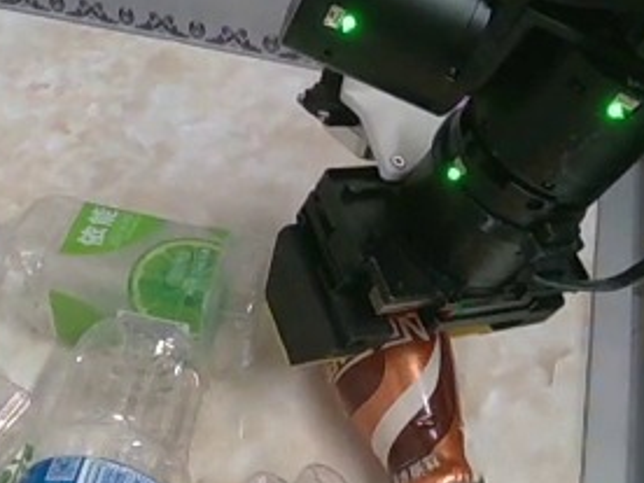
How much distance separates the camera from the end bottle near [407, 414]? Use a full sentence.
From where the picture was taken, the end bottle near [407, 414] is about 37.6 centimeters away.
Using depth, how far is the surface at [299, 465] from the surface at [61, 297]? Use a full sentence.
The distance from the surface at [299, 465] to the surface at [61, 297] is 13.2 centimeters.
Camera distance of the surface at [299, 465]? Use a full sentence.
From the look of it, the surface at [299, 465] is 40.3 centimeters from the camera.
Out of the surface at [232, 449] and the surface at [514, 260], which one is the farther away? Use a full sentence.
Between the surface at [514, 260] and the surface at [232, 449], the one that lies farther from the camera is the surface at [232, 449].
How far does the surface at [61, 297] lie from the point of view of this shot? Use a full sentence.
The picture puts the surface at [61, 297] at a depth of 41.2 centimeters.
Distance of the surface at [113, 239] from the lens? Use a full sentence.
The z-distance from the camera to the surface at [113, 239] is 41.5 centimeters.
